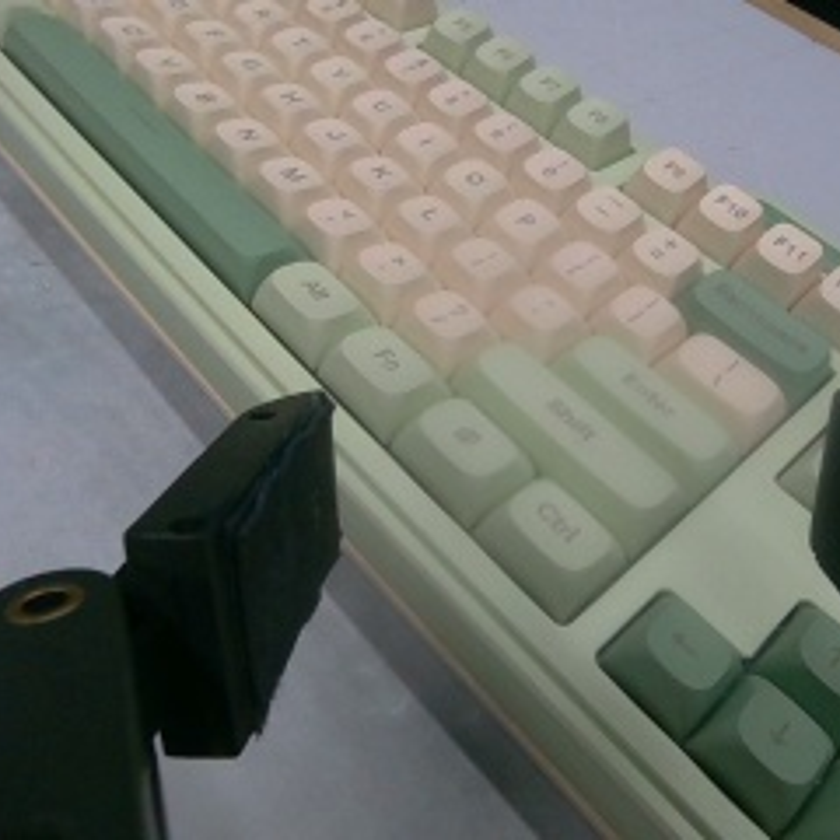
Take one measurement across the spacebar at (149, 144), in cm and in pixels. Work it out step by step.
Actual span ~ 1.7 cm
Endpoints: (122, 173), (171, 123)
Span in the image = sqrt((171 - 122)**2 + (173 - 123)**2) = 70 px
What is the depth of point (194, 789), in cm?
12.0
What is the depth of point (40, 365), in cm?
16.5
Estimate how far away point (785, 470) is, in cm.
15.8
